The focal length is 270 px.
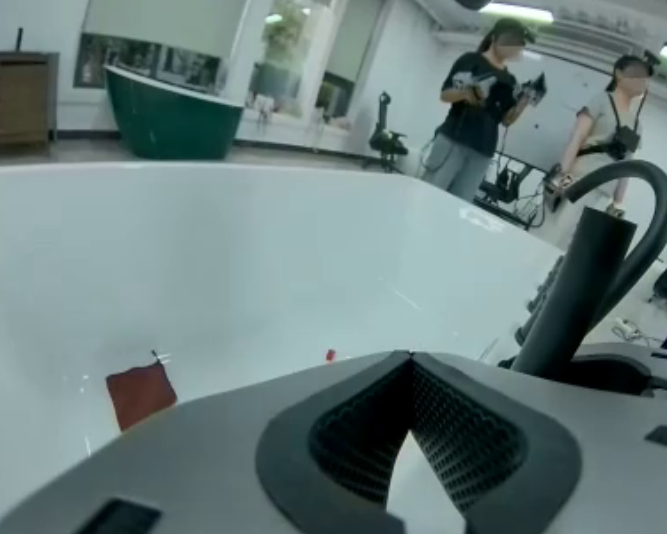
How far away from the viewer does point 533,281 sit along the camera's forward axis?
759mm

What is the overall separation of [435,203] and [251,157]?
2.306 meters

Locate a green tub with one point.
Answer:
(174, 110)

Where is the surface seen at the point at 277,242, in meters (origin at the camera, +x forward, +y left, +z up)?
(0.738, 0.152, 0.065)

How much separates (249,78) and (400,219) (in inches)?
105.16

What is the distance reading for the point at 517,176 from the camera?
2.785 metres

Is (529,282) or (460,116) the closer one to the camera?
(529,282)

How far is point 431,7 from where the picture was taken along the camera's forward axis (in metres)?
2.639

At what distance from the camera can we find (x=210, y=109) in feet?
6.332

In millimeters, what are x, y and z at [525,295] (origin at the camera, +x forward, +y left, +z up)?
(779, -659, -123)

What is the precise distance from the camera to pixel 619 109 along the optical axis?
0.601 meters

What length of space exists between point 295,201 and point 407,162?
3.457m

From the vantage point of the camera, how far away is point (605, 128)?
26.63 inches

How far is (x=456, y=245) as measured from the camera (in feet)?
3.098

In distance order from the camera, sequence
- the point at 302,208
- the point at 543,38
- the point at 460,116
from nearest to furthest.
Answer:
1. the point at 302,208
2. the point at 460,116
3. the point at 543,38

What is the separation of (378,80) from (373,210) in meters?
3.568

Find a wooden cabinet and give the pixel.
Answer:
[7,98]

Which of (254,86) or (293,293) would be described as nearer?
(293,293)

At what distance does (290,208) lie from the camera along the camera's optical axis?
2.370 feet
